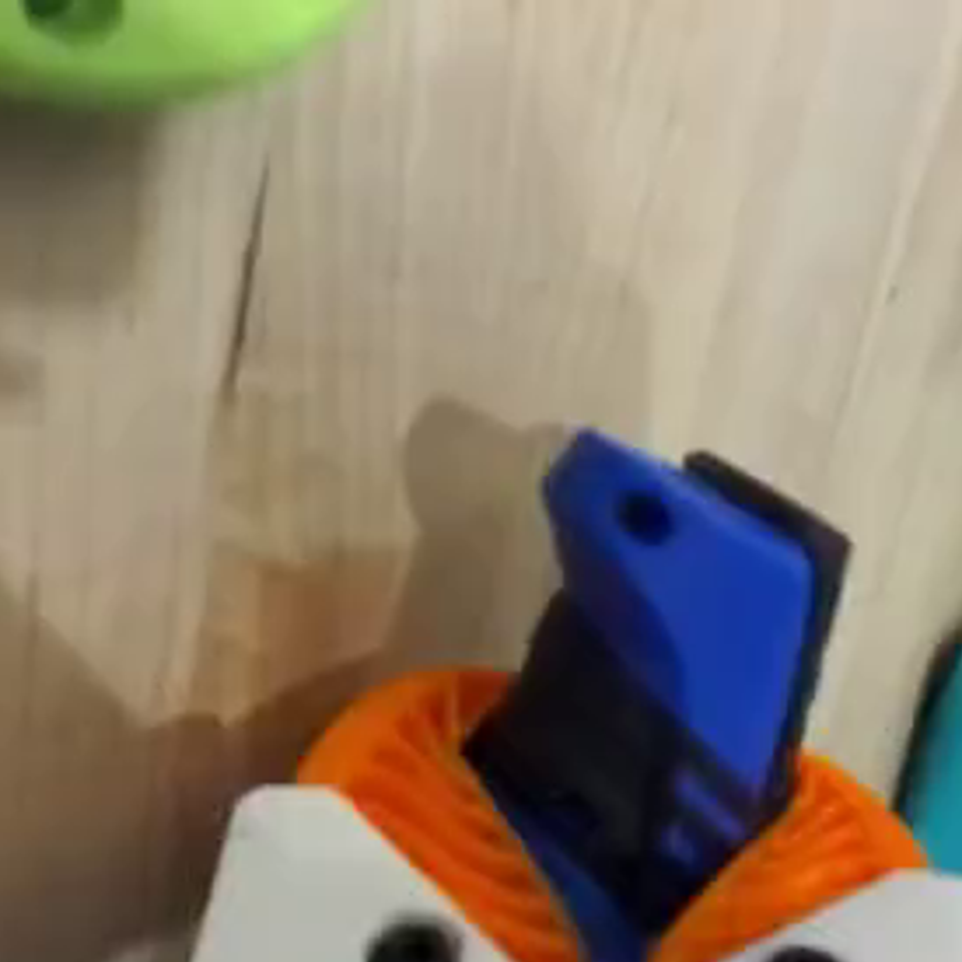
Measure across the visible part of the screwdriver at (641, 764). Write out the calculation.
Real size ~ 4.3 cm
Edge pixels: (488, 717), (786, 809)
Size in pixels = sqrt((786 - 488)**2 + (809 - 717)**2) = 312 px
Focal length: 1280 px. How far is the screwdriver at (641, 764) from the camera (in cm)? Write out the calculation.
Distance = focal length * real size / size in pixels = 1280 * 4.3 / 312 = 17.6 cm
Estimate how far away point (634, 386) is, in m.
0.218
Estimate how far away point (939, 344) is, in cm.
27.9
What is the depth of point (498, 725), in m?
0.179
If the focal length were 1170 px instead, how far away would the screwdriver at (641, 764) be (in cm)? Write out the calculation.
Distance = focal length * real size / size in pixels = 1170 * 4.3 / 312 = 16.1 cm
